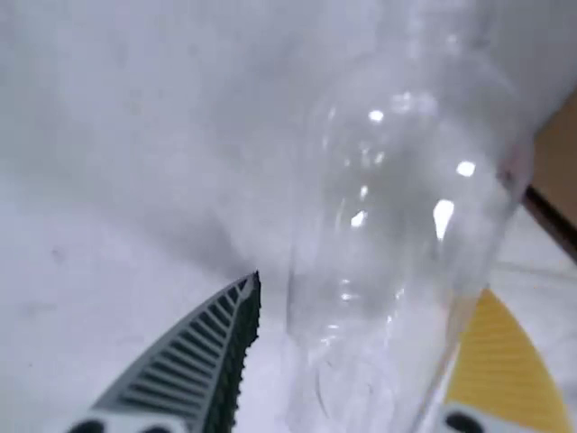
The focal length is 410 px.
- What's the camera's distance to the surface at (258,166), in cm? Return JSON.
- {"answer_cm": 10.8}
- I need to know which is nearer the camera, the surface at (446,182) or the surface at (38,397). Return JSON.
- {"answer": "surface at (446,182)"}
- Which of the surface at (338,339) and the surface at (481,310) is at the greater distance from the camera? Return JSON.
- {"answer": "surface at (338,339)"}
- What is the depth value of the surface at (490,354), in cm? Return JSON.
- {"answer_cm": 9.2}
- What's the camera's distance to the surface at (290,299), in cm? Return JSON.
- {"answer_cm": 12.7}
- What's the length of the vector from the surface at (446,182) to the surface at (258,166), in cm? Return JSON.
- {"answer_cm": 4.9}
